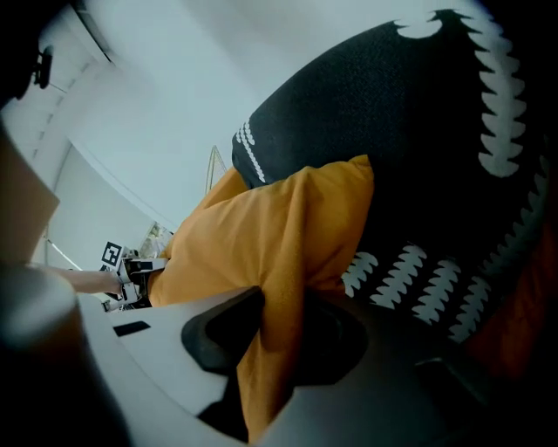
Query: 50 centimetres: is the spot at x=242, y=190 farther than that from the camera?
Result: Yes.
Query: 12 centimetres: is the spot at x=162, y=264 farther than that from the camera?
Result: Yes.
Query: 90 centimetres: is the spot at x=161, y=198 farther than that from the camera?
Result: Yes.
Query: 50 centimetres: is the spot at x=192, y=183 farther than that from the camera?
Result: Yes.
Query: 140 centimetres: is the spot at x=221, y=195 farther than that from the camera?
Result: No.
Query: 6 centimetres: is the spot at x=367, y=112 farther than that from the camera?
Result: Yes.
